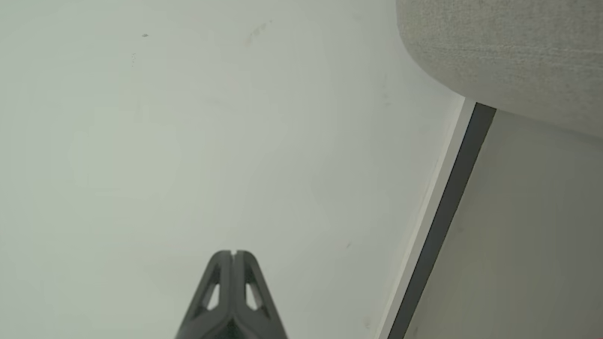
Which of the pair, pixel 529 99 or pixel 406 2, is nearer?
pixel 529 99

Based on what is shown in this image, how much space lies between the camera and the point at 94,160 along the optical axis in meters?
0.59

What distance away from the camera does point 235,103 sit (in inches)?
24.41

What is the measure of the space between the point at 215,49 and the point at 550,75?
1.503 feet

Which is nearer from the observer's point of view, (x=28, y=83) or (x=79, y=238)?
(x=28, y=83)

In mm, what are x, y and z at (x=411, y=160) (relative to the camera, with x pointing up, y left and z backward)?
(12, -196, -727)

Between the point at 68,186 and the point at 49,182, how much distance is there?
0.03 metres

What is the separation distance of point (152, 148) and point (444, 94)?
19.77 inches

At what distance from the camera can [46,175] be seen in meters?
0.58

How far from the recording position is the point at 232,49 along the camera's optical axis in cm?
59.4

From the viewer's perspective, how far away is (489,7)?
0.27 m

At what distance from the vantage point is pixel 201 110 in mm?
610

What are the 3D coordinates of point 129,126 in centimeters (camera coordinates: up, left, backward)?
(7.4, 28.1, -58.9)

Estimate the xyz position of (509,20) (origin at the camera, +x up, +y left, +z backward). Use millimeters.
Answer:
(85, -120, -253)

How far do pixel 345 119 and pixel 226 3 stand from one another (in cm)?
26.0

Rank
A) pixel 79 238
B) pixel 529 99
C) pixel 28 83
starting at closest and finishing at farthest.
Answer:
pixel 529 99, pixel 28 83, pixel 79 238

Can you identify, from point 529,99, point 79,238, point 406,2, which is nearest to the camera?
point 529,99

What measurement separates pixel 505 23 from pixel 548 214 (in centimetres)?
44.3

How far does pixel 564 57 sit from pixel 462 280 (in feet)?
1.96

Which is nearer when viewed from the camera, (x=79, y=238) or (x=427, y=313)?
(x=79, y=238)

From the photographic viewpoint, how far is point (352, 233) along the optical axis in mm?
751

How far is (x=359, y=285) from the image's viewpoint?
0.80 metres

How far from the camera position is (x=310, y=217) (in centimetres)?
71.7
